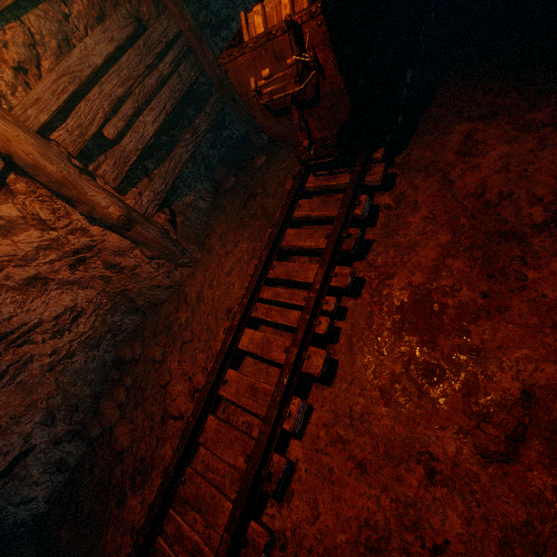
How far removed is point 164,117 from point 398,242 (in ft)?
11.2

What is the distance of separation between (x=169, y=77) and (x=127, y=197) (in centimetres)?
217

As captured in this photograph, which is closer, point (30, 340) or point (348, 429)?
point (348, 429)

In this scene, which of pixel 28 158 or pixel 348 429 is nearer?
pixel 348 429

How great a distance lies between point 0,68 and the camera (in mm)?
2621

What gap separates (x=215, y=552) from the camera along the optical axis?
6.35 feet

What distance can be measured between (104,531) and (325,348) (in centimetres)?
268

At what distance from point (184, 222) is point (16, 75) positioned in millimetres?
2171

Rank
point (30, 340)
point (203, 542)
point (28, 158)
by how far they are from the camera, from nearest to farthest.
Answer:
point (203, 542), point (28, 158), point (30, 340)

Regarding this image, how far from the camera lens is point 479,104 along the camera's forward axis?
110 inches

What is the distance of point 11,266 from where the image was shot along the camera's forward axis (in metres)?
2.97

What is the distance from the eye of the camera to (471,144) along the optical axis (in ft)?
8.73

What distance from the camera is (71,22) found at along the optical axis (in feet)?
10.1

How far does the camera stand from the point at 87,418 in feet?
11.5

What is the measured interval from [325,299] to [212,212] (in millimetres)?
2987

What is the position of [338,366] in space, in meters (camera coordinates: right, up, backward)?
(0.49, -0.73, -2.31)

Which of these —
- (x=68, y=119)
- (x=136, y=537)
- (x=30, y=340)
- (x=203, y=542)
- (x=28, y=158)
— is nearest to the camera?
(x=203, y=542)

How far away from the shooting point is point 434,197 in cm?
268

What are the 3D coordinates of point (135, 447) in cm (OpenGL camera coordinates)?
(-146, -173, -284)

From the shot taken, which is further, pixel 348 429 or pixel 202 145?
pixel 202 145

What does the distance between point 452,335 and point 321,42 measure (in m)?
2.30

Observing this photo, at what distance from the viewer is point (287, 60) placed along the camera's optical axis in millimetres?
2176

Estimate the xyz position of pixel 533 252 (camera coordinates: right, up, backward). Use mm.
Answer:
(1906, 192, -2078)
